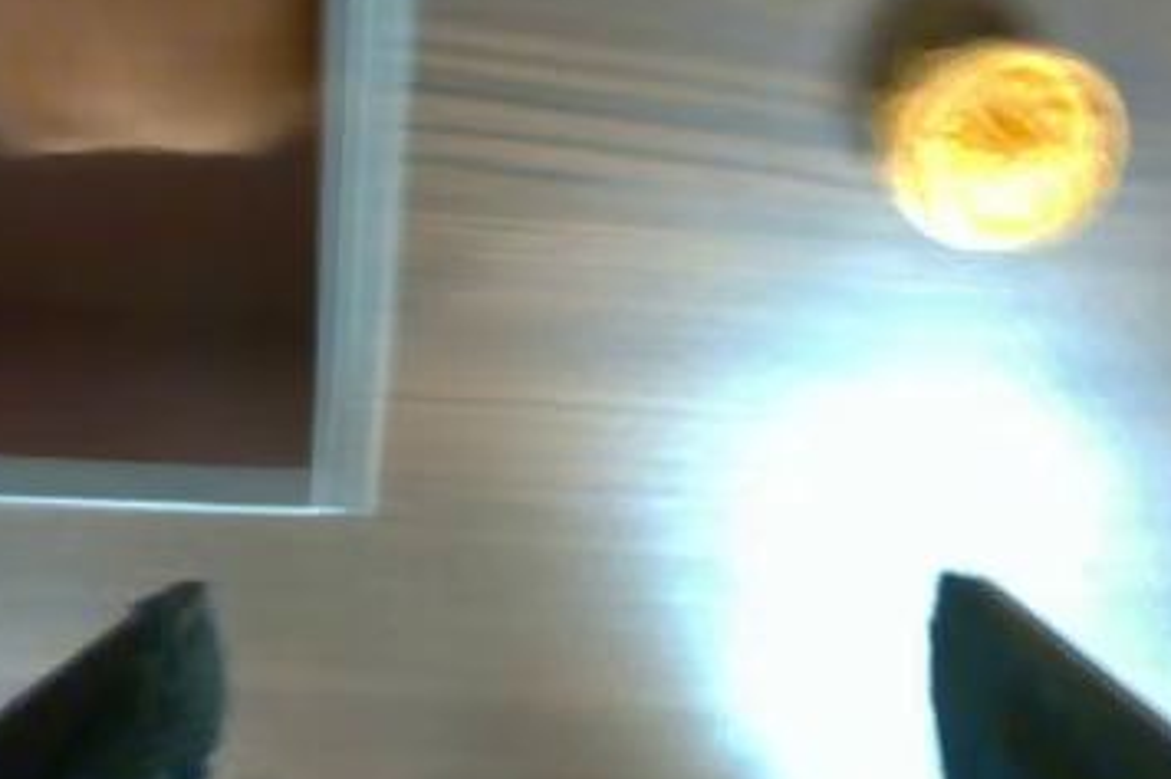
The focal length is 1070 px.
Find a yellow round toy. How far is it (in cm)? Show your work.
Location: (998, 116)
Edges: (1001, 41), (1001, 248)
Span in the image = 248 - 41 = 207 px
Actual span ~ 5.3 cm
Depth = focal length * actual span / span in the image = 1070 * 5.3 / 207 = 27.4 cm
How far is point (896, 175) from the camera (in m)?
0.286
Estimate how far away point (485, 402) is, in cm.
30.5
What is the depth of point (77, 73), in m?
0.183
